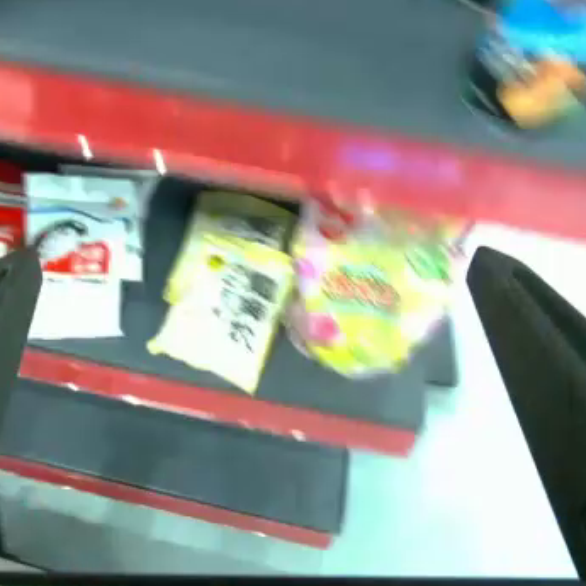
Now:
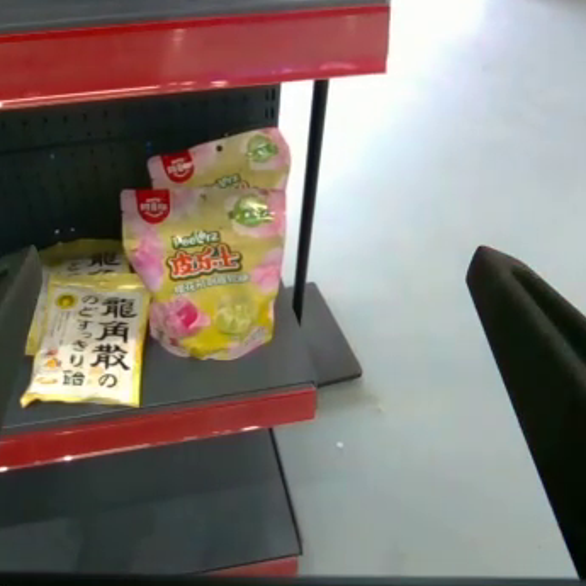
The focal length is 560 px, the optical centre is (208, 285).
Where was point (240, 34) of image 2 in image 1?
[522, 187]
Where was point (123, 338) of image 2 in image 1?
[256, 320]
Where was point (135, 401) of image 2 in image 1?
[251, 387]
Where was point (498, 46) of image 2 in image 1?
out of view
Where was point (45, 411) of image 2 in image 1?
[168, 366]
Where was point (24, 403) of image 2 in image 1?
[151, 351]
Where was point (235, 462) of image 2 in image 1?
hidden
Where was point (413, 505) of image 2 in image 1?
[459, 530]
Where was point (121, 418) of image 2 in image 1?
[232, 396]
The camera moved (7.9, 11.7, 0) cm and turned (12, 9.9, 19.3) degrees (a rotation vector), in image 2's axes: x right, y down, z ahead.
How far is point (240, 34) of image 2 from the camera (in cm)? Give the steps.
Same point in image 1: (522, 187)
Lens distortion: small
Corrected for the turn = (522, 187) rotated by (-12, -9.9, -19.3) degrees = (374, 233)
Shift in y = 233 - 34 = 199 px
Pixels from centre = 233 - 285 = -52 px
Depth = (focal length · move down - pixels from centre · move ahead) / shift = (560 · 11.7 - (-52) · 0) / 199 = (6552 - 0) / 199 = 6552 / 199 = 32.9 cm
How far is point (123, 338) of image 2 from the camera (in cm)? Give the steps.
Same point in image 1: (256, 320)
Lens distortion: small
Corrected for the turn = (256, 320) rotated by (-12, -9.9, -19.3) degrees = (190, 437)
Shift in y = 437 - 338 = 99 px
Pixels from centre = 437 - 285 = 152 px
Depth = (focal length · move down - pixels from centre · move ahead) / shift = (560 · 11.7 - 152 · 0) / 99 = (6552 - 0) / 99 = 6552 / 99 = 66.2 cm
